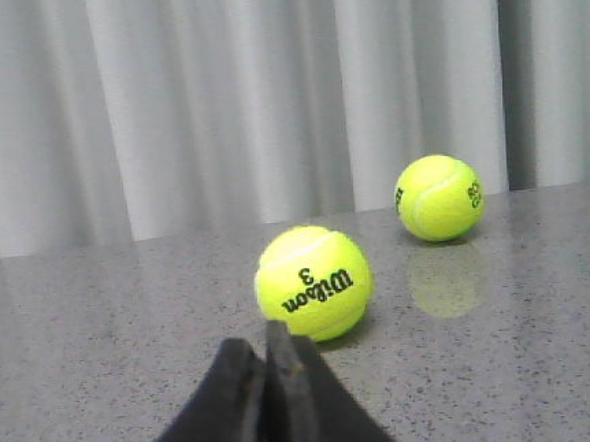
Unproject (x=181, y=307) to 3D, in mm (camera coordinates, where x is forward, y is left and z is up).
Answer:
(482, 82, -62)

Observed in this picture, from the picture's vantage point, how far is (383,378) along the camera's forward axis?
1.134 ft

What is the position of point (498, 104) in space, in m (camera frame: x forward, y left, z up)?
(0.644, -0.191, 0.109)

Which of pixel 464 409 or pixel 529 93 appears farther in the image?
pixel 529 93

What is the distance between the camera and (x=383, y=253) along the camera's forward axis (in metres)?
0.53

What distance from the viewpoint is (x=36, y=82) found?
25.47 inches

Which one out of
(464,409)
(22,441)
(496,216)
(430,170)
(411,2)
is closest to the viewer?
(464,409)

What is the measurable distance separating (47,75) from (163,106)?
0.12 meters

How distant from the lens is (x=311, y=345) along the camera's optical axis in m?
0.12

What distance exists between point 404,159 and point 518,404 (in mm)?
390

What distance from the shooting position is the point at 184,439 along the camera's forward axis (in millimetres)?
81

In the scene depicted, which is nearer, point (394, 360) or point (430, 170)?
point (394, 360)

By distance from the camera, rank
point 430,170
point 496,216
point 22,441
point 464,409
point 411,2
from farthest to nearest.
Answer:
1. point 411,2
2. point 496,216
3. point 430,170
4. point 22,441
5. point 464,409

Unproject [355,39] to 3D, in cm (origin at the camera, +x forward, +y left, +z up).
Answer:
(62.5, -5.5, 16.8)

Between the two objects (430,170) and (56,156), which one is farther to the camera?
(56,156)

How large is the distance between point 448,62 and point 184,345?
1.273 feet

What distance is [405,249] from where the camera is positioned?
53.5cm

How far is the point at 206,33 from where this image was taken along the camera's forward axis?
63.9cm

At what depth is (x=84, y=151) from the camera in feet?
2.20

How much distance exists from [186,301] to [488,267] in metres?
0.21

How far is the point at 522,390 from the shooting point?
1.048 ft

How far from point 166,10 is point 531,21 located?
0.34m

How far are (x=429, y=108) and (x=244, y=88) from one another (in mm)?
183
